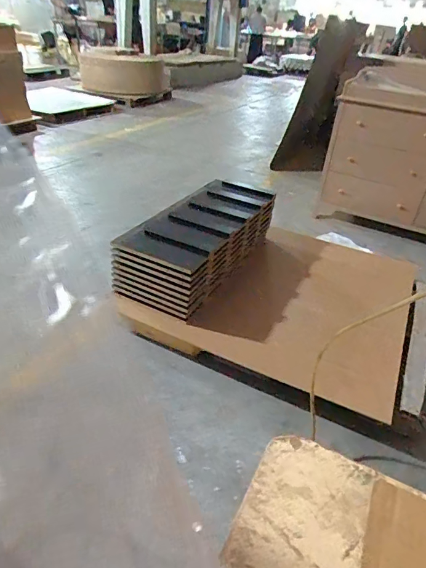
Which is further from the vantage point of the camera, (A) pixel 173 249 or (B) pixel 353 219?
(B) pixel 353 219

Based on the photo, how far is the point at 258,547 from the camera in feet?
0.962

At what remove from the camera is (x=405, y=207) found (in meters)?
2.500

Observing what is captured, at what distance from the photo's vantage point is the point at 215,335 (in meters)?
1.560

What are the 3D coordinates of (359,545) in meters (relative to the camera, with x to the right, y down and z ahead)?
(0.112, 0.200, 0.301)

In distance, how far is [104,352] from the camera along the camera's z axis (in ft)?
4.931

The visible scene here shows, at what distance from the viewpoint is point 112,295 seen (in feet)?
5.278

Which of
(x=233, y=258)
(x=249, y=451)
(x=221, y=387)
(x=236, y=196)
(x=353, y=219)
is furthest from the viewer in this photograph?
(x=353, y=219)

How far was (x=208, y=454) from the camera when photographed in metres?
1.249

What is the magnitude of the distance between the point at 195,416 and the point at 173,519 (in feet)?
1.165

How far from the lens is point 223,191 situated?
205.2 cm

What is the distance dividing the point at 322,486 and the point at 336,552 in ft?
0.163

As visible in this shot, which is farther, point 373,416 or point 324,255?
point 324,255

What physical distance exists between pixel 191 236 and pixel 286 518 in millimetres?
1369

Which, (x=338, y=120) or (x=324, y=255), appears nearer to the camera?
(x=324, y=255)

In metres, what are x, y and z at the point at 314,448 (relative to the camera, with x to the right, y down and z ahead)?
(0.094, 0.153, 0.365)

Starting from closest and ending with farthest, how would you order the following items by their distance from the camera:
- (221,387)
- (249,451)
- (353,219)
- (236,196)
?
(249,451) < (221,387) < (236,196) < (353,219)

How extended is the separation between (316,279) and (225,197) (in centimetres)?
62.1

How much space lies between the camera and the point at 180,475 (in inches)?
46.52

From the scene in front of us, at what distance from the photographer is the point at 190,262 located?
149.9cm

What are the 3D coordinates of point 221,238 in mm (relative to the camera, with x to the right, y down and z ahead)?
(35, -192, 1641)

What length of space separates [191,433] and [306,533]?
1.053 metres

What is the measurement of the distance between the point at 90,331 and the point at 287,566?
4.507 feet
